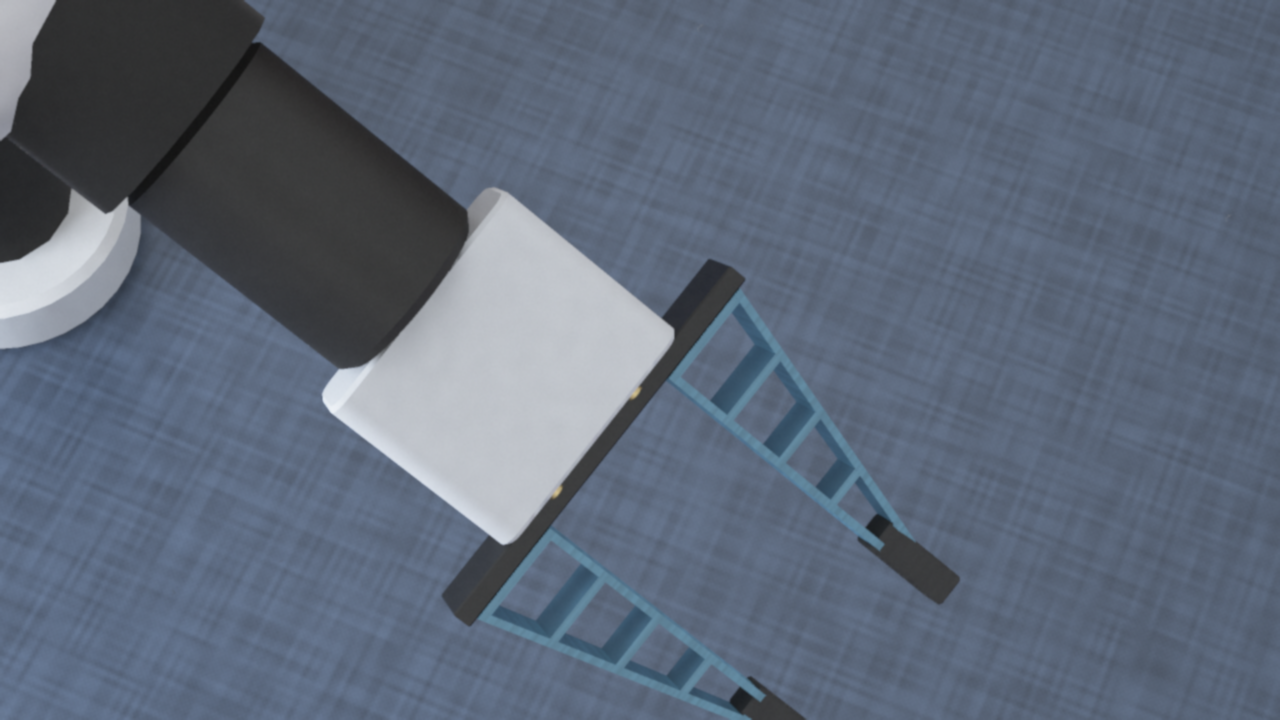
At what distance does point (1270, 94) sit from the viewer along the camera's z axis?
43.54 inches

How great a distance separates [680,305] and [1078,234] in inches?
16.99

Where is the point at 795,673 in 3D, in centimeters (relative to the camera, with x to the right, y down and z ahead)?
(6.2, 12.5, 98.9)

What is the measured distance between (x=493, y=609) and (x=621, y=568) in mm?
343

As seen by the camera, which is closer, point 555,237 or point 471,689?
point 555,237

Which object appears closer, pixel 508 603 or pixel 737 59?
pixel 508 603

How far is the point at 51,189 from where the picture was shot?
40.12 inches

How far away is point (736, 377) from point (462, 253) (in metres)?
0.091

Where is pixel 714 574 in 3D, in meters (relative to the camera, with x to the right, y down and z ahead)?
(0.030, 0.087, 1.008)

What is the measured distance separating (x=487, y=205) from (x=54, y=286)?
0.420 metres

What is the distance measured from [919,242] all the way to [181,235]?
0.499 metres

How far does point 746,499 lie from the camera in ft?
3.353

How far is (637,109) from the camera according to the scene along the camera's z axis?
1.104 meters

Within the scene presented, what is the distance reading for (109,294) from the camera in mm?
1058

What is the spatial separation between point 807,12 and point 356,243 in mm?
533

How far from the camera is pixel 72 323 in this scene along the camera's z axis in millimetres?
1051

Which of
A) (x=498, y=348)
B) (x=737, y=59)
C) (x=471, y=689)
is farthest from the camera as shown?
(x=737, y=59)

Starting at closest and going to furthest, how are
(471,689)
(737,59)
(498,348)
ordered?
(498,348), (471,689), (737,59)

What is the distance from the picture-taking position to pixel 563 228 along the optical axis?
1078 millimetres

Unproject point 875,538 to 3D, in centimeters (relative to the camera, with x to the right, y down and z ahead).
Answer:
(6.6, 5.0, 69.6)

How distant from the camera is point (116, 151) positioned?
0.614 m

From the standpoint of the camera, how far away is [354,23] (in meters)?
1.125

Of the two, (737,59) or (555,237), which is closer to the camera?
(555,237)
